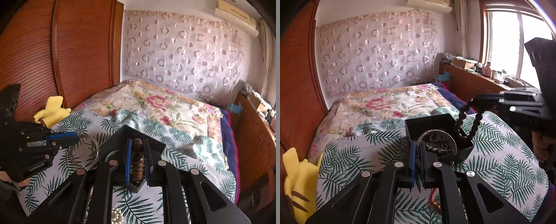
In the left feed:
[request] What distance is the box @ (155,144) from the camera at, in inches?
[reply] The box @ (155,144) appears at a camera distance of 10.1 in.
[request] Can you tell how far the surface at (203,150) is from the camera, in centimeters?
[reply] The camera sees the surface at (203,150) at a depth of 56.5 cm.
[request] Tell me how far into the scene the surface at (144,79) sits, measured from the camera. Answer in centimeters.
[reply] The distance from the camera to the surface at (144,79) is 210.9 cm.
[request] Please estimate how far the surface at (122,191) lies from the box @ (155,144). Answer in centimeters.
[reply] Taking depth into account, the surface at (122,191) and the box @ (155,144) are 14.4 cm apart.
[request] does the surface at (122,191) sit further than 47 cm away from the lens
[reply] No
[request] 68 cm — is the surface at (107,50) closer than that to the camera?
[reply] No
